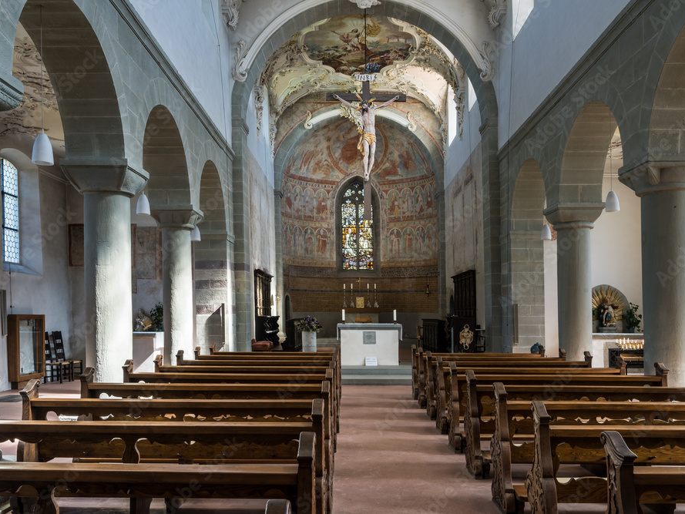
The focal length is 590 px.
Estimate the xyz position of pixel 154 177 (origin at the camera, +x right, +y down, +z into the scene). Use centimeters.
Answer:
(-309, -130, 984)

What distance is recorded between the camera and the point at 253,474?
2.35 meters

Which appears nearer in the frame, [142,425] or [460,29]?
[142,425]

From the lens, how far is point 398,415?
27.0 feet

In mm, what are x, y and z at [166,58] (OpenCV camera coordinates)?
(-2414, -2723, 8200)

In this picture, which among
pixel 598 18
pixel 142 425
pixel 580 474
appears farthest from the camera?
pixel 598 18

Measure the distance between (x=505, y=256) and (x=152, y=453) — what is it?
10.3m

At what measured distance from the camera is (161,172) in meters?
9.67

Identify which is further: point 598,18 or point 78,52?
point 598,18

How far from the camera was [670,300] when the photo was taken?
240 inches

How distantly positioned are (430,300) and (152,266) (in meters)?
10.4

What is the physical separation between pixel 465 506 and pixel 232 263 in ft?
31.2

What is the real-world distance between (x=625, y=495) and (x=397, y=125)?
19.9 metres

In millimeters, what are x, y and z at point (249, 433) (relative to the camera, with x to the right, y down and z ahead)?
(-494, 936, 3163)

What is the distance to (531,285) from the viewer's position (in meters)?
12.1

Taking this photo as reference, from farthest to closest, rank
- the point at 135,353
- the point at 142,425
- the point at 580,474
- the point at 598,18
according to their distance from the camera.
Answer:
the point at 135,353 → the point at 598,18 → the point at 580,474 → the point at 142,425

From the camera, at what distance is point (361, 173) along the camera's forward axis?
2338 cm

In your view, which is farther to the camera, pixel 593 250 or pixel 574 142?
pixel 593 250

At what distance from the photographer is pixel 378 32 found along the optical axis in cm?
1606

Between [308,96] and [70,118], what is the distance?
14.5 m

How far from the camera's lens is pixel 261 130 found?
17.7 metres

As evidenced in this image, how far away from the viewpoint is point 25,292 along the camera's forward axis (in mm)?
12945

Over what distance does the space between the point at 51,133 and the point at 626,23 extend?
461 inches
